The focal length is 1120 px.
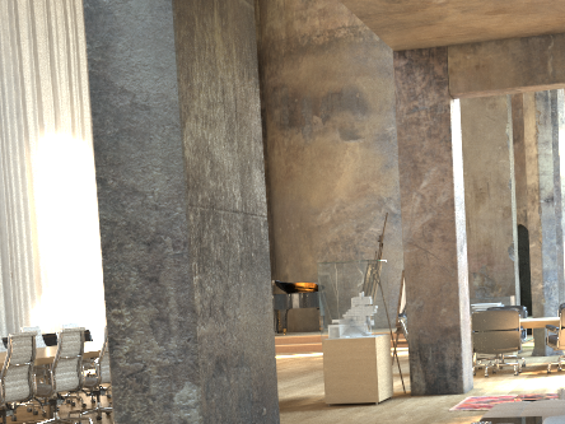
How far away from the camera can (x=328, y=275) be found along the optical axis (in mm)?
39247

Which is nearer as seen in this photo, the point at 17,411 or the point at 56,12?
the point at 17,411

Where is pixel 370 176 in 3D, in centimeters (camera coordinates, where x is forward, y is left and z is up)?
(2667, -210, 82)

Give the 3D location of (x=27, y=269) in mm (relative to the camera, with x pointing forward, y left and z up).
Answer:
(20031, 4456, -1033)

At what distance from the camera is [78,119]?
73.5 ft

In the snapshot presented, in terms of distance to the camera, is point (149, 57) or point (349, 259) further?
point (349, 259)

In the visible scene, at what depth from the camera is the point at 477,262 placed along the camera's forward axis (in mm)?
19280

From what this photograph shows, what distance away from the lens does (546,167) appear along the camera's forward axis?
1824cm

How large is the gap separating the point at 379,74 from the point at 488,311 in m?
13.3

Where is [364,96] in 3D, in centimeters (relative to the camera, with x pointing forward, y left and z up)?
(2681, -195, 267)

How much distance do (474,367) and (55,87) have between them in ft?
34.6

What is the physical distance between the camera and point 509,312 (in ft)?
46.8

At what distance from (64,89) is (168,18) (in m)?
17.2

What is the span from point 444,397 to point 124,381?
24.2 feet

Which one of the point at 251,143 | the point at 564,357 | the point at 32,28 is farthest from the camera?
the point at 32,28

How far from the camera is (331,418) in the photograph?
10.7 m

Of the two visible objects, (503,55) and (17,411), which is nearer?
(503,55)

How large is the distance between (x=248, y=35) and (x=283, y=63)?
21947mm

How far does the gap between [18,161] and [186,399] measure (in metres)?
15.6

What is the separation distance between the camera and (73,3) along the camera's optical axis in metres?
22.7

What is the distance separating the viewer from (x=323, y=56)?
89.0ft

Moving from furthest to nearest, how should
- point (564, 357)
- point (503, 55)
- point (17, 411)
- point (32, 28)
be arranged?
point (32, 28) > point (564, 357) > point (17, 411) > point (503, 55)

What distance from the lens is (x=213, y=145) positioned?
551 cm
